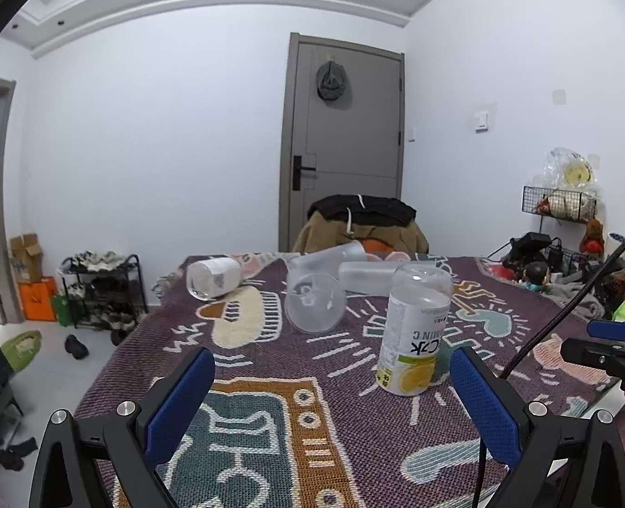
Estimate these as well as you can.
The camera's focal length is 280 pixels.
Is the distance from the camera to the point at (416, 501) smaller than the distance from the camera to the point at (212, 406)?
Yes.
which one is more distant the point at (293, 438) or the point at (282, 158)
point at (282, 158)
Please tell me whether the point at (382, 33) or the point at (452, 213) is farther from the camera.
point at (382, 33)
